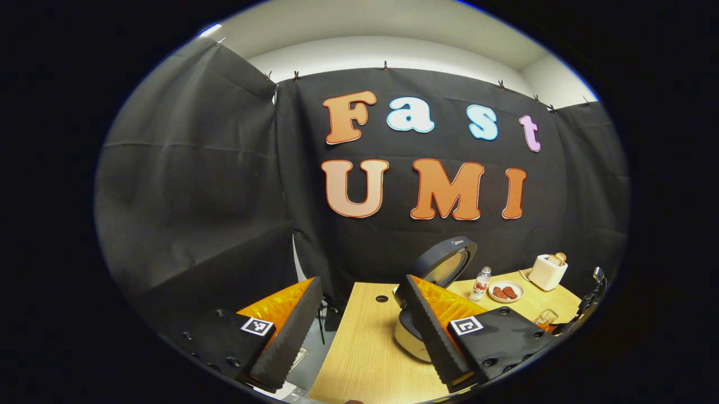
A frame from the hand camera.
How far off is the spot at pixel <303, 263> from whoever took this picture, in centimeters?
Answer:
around 97.7 cm
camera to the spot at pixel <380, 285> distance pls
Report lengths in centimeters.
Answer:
around 82.6 cm
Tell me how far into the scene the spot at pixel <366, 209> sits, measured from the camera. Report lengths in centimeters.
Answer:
around 84.8 cm
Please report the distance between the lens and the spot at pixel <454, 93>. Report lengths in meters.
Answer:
around 0.673 m
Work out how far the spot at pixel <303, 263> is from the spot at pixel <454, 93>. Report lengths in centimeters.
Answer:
around 138.8 cm
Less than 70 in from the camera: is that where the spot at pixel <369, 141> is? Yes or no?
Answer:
yes
